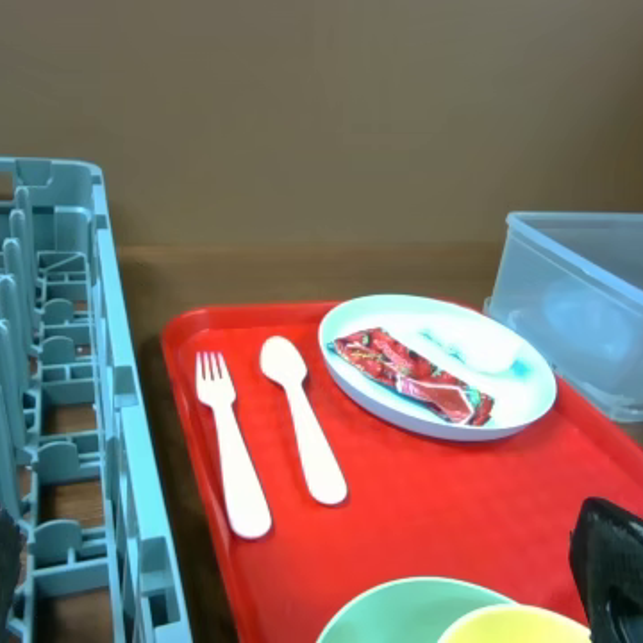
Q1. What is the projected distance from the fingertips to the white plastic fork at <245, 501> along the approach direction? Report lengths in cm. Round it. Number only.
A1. 17

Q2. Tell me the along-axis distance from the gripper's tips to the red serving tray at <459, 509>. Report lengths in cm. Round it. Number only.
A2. 19

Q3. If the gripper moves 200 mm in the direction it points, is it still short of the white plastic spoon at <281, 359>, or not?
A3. Yes

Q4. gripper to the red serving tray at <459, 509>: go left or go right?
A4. right

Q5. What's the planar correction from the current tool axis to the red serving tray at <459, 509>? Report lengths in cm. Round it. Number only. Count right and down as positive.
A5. [10, 18]

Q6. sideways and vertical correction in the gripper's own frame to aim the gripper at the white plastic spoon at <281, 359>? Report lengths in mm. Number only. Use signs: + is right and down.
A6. [-11, 145]

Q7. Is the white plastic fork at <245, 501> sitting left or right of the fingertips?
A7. left

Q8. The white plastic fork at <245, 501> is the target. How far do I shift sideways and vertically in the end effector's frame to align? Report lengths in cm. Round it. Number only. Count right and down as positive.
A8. [-3, 16]

